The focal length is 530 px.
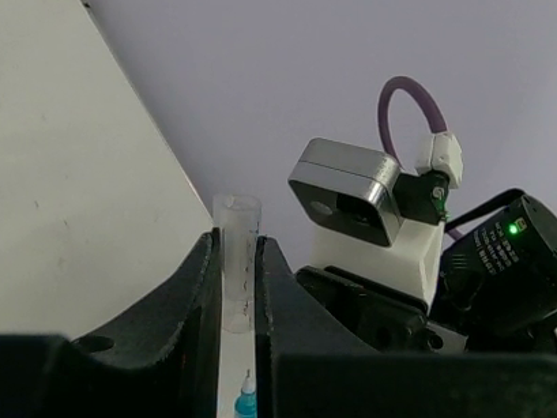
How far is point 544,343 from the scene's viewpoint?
29.7 cm

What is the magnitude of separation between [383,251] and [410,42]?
0.558 meters

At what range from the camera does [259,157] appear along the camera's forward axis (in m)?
0.820

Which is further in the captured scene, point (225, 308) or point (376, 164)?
point (376, 164)

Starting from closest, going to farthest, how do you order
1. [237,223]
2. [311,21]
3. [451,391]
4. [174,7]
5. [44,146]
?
[451,391], [237,223], [44,146], [311,21], [174,7]

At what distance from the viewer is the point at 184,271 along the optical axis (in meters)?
0.113

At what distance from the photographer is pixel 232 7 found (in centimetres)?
77.5

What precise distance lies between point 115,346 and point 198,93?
0.782m

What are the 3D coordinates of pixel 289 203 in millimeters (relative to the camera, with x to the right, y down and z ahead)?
(16, -9, 824)

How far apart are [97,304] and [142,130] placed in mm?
302

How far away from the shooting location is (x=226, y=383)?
64.3 cm

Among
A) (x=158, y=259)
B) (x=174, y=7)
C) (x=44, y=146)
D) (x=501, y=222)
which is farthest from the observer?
(x=174, y=7)

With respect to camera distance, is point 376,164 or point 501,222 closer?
point 376,164

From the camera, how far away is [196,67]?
81.4 cm

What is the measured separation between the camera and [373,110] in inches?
29.69

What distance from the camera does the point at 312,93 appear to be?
30.43 inches

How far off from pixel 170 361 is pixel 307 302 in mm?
35

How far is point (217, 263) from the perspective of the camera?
128mm

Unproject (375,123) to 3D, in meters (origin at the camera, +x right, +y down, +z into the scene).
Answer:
(0.137, -0.122, 0.758)

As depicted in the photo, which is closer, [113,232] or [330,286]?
[330,286]

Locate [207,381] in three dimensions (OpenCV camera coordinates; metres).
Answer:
(-0.015, 0.036, 0.113)

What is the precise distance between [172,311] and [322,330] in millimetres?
26

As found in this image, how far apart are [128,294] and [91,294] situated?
0.167 feet
